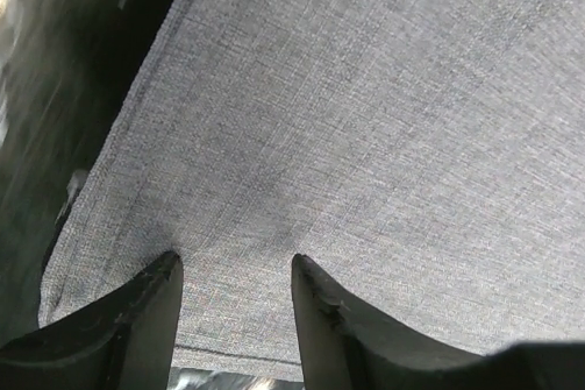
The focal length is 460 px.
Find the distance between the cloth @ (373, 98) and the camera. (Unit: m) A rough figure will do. Approx. 0.13 meters
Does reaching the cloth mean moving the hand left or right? Right
